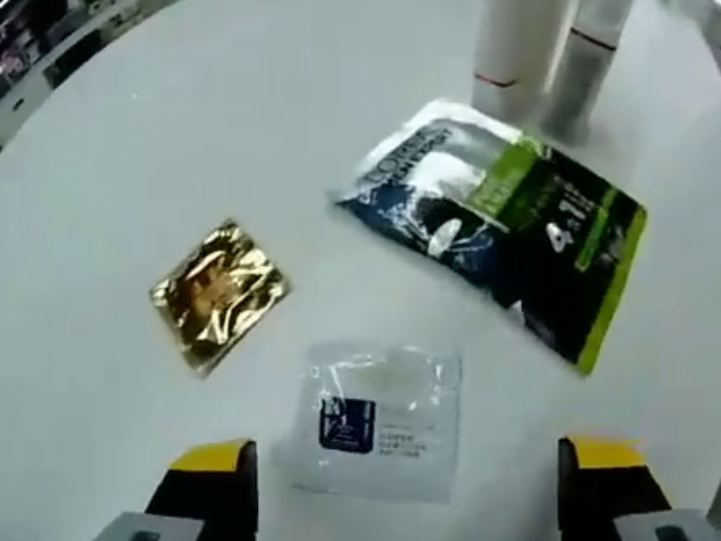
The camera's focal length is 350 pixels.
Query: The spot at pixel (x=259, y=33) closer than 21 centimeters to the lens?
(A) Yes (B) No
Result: B
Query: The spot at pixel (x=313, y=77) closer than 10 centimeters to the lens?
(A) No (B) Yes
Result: A
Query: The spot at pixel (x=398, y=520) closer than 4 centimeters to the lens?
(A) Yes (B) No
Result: B
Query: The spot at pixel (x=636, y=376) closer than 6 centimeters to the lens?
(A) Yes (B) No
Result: B
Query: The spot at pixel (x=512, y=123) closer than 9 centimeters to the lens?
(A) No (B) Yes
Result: A
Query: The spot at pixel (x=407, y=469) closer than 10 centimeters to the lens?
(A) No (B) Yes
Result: A
